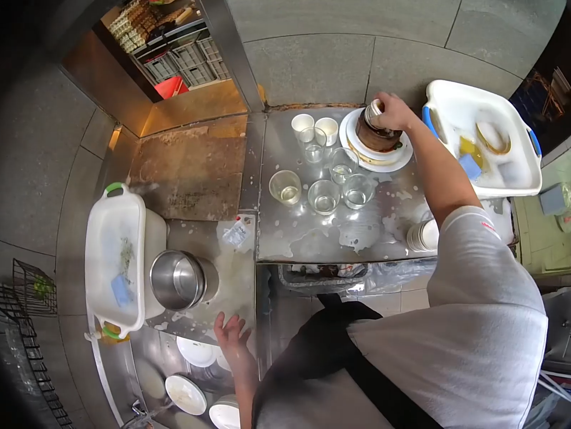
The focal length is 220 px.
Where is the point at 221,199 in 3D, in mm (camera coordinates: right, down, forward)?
(-197, -44, 656)

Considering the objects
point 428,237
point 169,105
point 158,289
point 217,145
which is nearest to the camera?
point 428,237

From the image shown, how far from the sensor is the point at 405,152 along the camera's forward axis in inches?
22.26

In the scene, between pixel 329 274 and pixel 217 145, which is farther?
pixel 329 274

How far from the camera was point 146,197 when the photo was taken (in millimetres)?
717

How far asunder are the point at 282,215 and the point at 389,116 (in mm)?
389

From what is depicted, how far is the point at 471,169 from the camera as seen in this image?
16.62 inches

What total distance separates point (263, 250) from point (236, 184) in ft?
0.714

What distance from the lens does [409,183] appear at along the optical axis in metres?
0.568

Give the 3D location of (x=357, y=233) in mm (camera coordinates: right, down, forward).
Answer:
(193, 52, 571)

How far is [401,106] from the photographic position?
16.45 inches

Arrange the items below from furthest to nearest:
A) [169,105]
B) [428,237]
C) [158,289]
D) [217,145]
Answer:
[169,105]
[217,145]
[158,289]
[428,237]

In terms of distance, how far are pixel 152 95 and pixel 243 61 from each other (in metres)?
0.677

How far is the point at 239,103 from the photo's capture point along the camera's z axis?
74.3 centimetres

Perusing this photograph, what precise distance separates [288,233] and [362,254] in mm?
212

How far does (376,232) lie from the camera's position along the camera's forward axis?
563 millimetres

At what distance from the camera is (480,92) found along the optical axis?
41.8 cm

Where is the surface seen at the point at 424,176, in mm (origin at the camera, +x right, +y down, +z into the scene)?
(270, -74, 365)

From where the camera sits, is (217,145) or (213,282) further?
(217,145)

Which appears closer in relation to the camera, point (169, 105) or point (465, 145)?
point (465, 145)

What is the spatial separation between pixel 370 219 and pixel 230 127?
0.557 metres

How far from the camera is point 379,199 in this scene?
0.579 m

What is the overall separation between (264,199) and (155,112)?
74.5 centimetres
